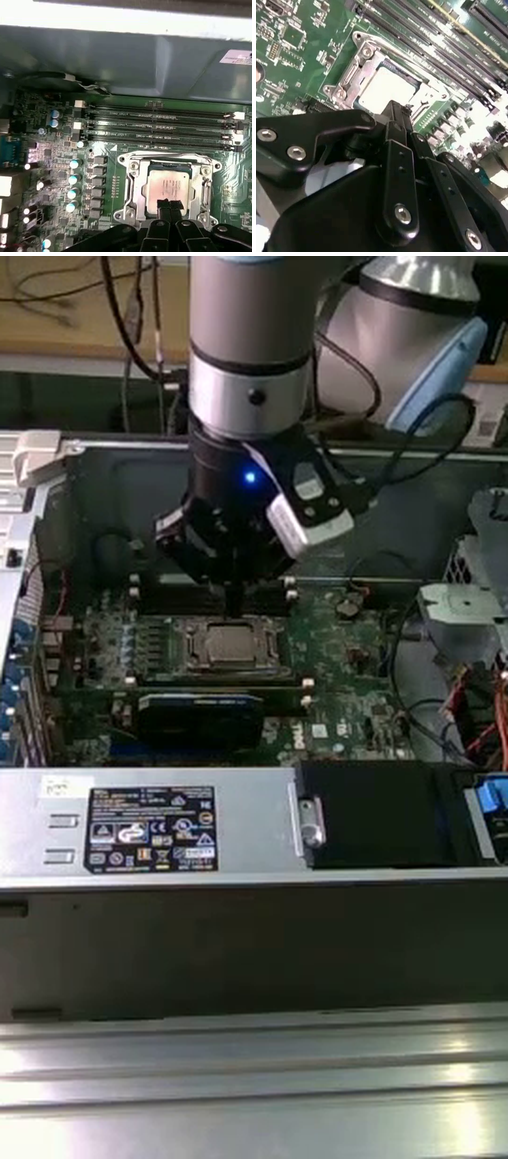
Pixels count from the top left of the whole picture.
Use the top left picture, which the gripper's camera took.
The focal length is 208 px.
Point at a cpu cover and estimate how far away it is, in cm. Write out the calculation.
Pixel: (136, 190)
Endpoints: (125, 187), (210, 192)
Size in pixels = sqrt((210 - 125)**2 + (192 - 187)**2) = 85 px
Actual size ~ 8.2 cm
Depth = focal length * actual size / size in pixels = 208 * 8.2 / 85 = 20.1 cm
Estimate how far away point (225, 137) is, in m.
0.203
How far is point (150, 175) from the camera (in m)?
0.198
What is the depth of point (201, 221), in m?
0.197
